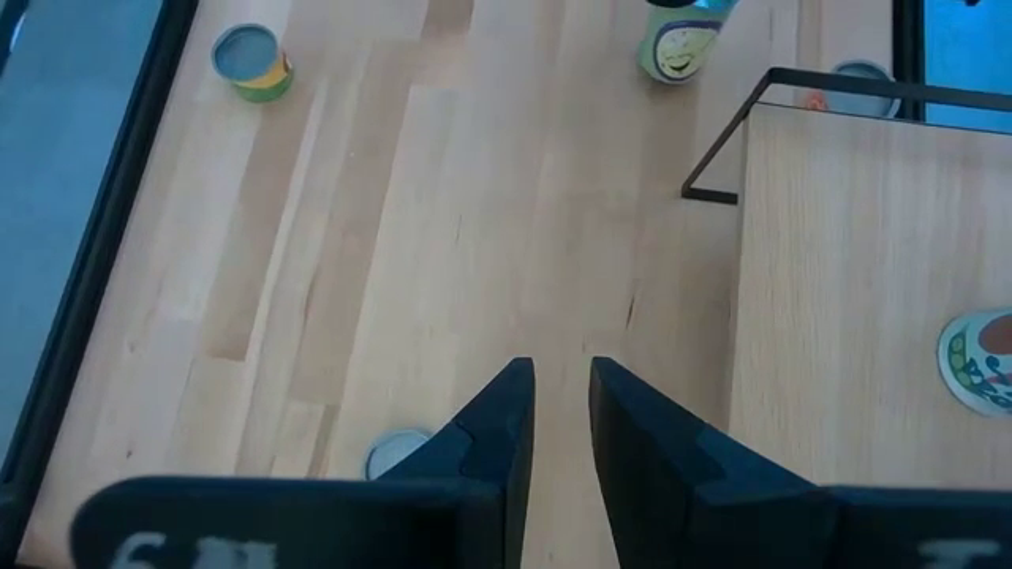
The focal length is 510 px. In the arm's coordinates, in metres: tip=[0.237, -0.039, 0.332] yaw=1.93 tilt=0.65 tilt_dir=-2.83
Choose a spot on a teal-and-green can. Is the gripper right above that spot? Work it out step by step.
Teal-and-green can: pixel (680, 30)
Going straight down, the gripper lands at: (511, 430)
Offset right in the picture ≈ 0.141 m
Offset up in the picture ≈ 0.322 m
Picture right, in the arm's axes = (cos(yaw), sin(yaw)) = (cos(1.93), sin(1.93)) = (-0.352, 0.936)
Picture up, in the arm's axes = (-sin(yaw), cos(yaw)) = (-0.936, -0.352)
Move = offset right × picture right + offset up × picture up = 0.141 × (-0.352, 0.936) + 0.322 × (-0.936, -0.352) = (-0.351, 0.019) m
New position = tip + move = (0.237, -0.039) + (-0.351, 0.019) = (-0.114, -0.020) m
Length of the move = √((-0.351)² + 0.019²) = 0.352 m
Lined up (within 0.02 m)? 0.352 ≥ 0.02, so no
